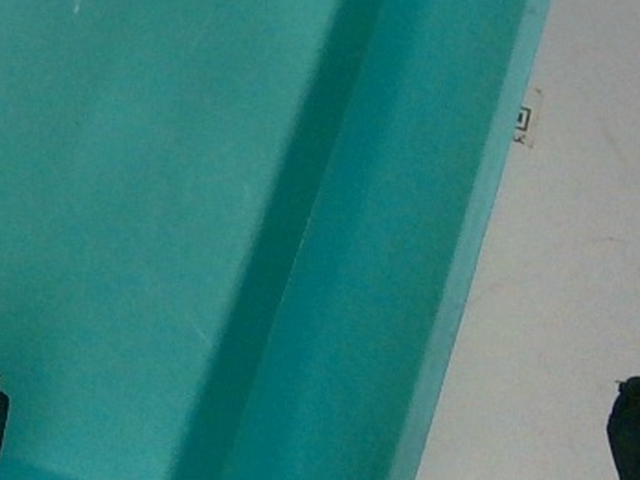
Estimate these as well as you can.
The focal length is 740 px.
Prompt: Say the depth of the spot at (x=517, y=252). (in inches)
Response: That's 9.2 in.

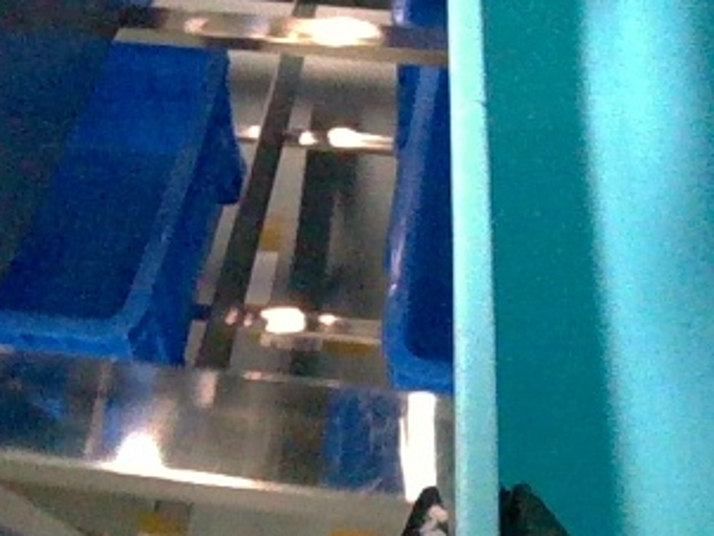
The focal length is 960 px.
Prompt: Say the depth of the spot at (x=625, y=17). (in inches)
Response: That's 8.8 in.

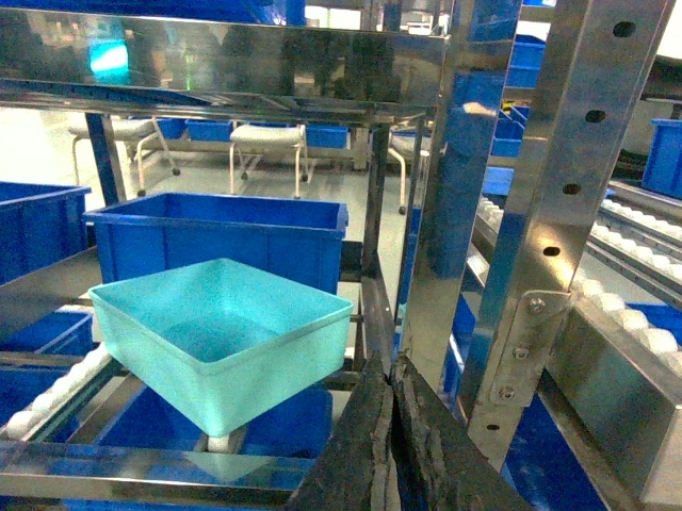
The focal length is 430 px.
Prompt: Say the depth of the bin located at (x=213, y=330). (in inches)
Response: That's 29.0 in.

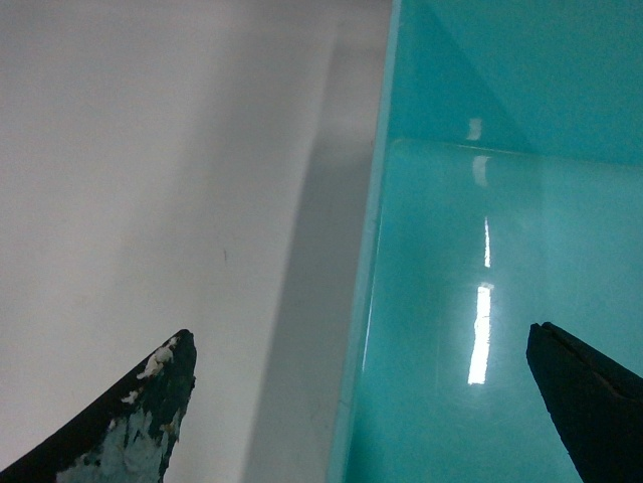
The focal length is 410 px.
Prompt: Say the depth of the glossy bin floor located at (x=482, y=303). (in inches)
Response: That's 8.4 in.

